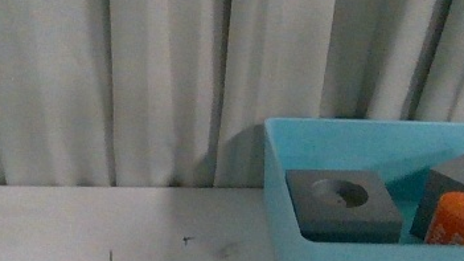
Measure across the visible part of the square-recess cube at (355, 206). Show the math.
Real span ≈ 9.0 cm
Edge pixels: (294, 206), (395, 206)
Span in the image = 395 - 294 = 101 px
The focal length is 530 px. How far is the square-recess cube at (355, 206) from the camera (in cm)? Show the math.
Depth = focal length × real span / span in the image = 530 × 9.0 / 101 = 47.2 cm
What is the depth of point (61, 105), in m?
0.584
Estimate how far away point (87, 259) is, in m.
0.534
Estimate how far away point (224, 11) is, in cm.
53.1
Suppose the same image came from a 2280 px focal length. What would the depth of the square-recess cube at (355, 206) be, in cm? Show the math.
Depth = focal length × real span / span in the image = 2280 × 9.0 / 101 = 203.2 cm
